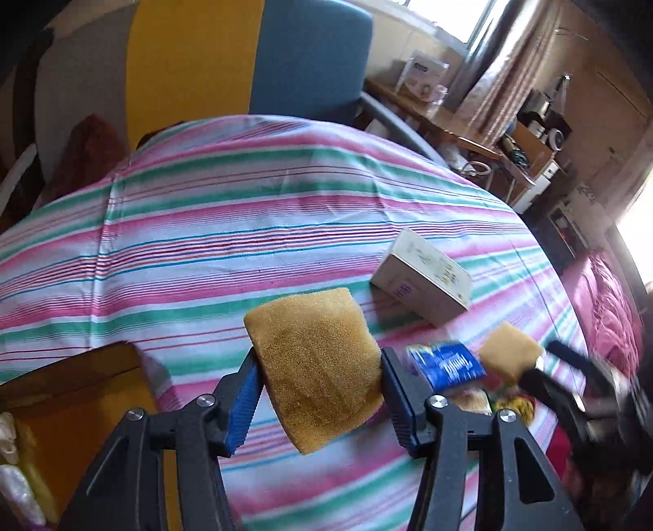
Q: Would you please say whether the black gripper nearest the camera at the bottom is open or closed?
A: The gripper is open, with its jaws spread apart.
Q: Distance of the sponge located at (316, 368) from the lens in centimetres? Just the number.
A: 10.5
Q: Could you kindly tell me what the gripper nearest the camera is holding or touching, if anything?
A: A yellowish-tan sponge or folded cloth
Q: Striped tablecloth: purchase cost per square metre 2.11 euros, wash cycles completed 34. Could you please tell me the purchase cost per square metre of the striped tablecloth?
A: The striped tablecloth's purchase cost was 2.11 euros per square metre.
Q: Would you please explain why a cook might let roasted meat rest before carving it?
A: Resting helps the meat hold on to more of its juices when it is cut.
Q: How far from the camera would you say the spot at (273, 493) is in centimetres? Just the number.
A: 13.5
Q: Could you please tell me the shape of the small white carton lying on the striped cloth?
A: It is a rectangular box.
